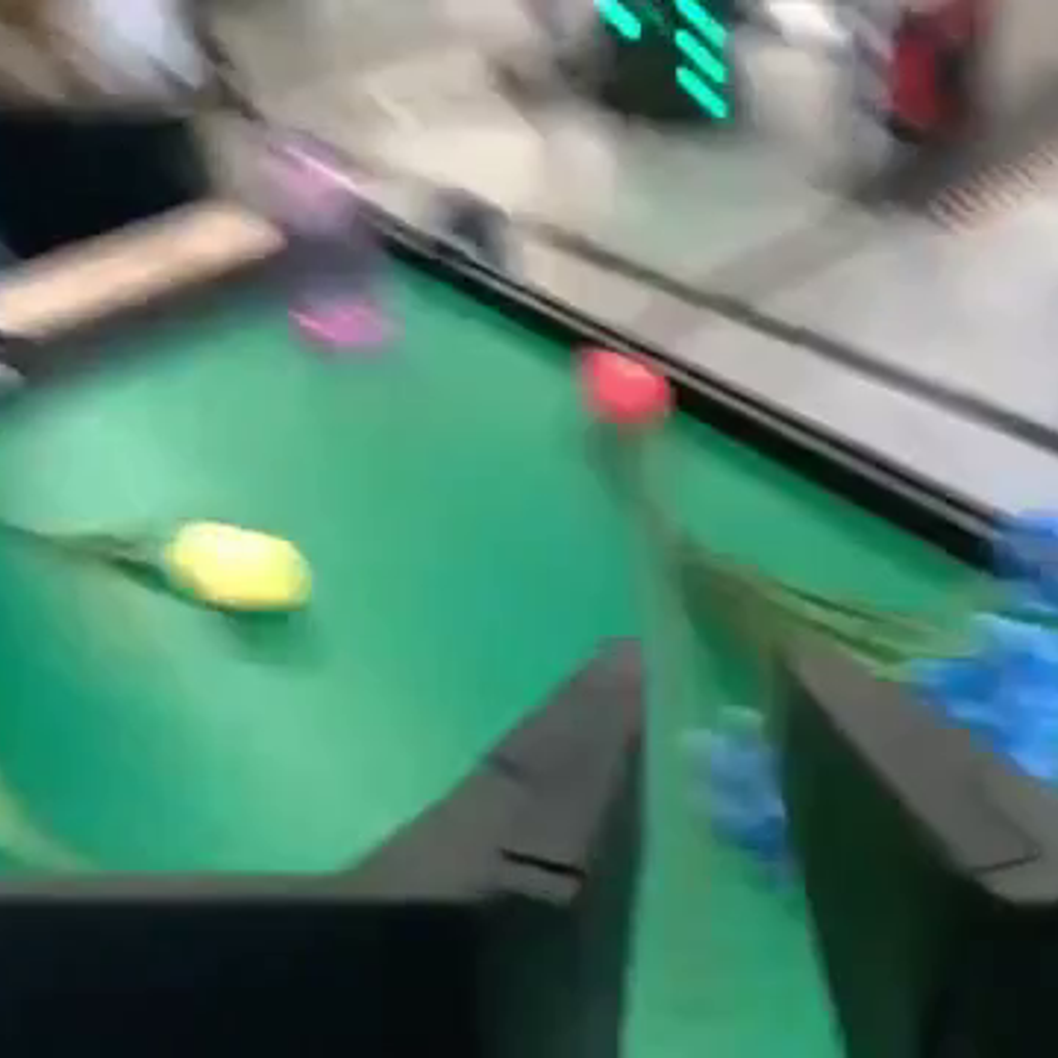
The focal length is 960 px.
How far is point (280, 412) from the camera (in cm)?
57.7
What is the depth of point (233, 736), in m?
0.390
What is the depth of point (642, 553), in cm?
45.6
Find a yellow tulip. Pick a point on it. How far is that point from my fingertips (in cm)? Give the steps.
Where the fingertips would meet: at (704, 683), depth ~ 10.9 cm
Yellow tulip: at (242, 571), depth ~ 42.4 cm
Forward = object depth - fingertip depth = 42.4 - 10.9 = 31.5 cm
Right of the fingertips ~ -17.5 cm
Down from the fingertips ~ 0.4 cm
Straight-line distance = sqrt(forward**2 + right**2 + down**2) = sqrt(31.5**2 + (-17.5)**2 + 0.4**2) = 36.0 cm
